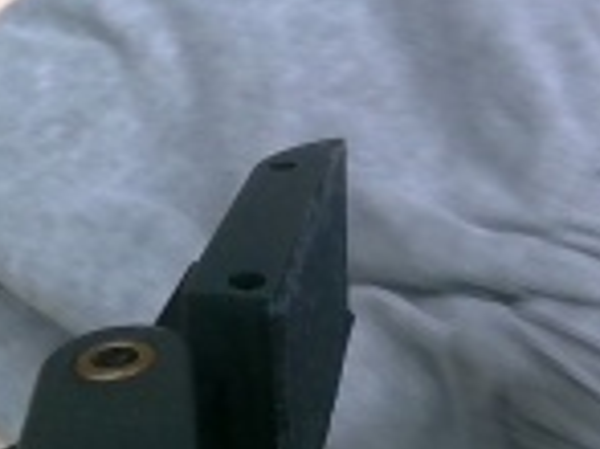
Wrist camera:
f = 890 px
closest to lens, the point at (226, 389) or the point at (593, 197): The point at (226, 389)
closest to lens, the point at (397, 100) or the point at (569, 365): The point at (569, 365)
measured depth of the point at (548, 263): 17cm
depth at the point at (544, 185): 18cm
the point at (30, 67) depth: 18cm
